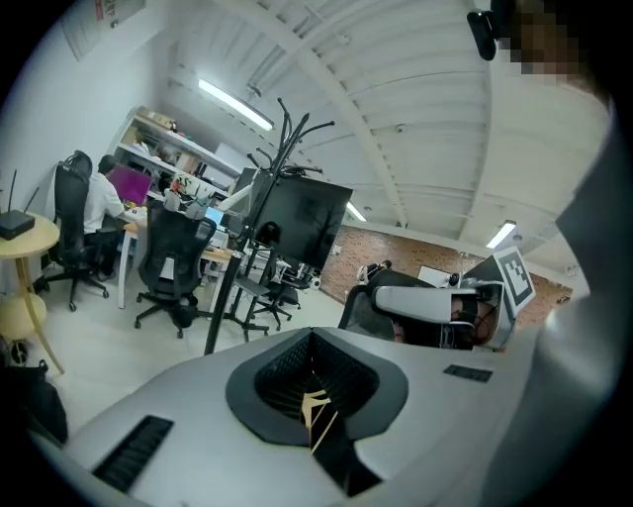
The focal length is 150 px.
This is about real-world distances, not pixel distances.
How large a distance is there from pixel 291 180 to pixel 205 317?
1.65 meters

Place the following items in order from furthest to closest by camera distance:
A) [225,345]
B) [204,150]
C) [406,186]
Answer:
[406,186] → [204,150] → [225,345]

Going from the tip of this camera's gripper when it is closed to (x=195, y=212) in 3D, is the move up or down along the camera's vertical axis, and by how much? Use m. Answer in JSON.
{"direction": "up", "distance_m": 0.286}

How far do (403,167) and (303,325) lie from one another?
119.56 inches

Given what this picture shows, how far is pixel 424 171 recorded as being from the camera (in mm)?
1913

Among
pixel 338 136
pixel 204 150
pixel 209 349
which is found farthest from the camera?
pixel 338 136

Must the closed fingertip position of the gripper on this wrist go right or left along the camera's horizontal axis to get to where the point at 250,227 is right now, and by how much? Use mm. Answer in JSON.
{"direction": "left", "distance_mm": 270}

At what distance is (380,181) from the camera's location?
2.77 meters

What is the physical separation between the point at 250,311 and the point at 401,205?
363.1 cm

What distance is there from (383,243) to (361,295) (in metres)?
3.98

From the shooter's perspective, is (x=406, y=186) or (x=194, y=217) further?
(x=406, y=186)

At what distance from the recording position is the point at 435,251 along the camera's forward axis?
11.116ft

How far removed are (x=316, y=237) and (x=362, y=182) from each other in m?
2.60

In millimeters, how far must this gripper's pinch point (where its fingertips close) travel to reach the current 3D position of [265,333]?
1799

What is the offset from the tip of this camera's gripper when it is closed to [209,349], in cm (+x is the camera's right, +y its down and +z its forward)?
(-52.0, 42.8, 45.3)

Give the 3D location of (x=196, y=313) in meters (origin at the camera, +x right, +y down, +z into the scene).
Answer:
(-1.187, 0.635, 1.215)

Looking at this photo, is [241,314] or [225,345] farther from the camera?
[241,314]

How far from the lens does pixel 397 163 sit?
81.63 inches

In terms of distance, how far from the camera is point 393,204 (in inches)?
118.82

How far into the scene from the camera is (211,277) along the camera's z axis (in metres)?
2.14

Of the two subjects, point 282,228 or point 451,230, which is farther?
point 451,230

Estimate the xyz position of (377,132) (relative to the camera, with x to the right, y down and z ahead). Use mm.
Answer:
(861, -1616, 1643)

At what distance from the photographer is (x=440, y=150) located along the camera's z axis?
138.5 centimetres

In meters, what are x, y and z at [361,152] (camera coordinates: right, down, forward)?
(0.786, -1.641, 2.173)

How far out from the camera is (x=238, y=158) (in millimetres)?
2725

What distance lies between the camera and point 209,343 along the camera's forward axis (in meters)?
0.56

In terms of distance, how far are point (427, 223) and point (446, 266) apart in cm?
125.0
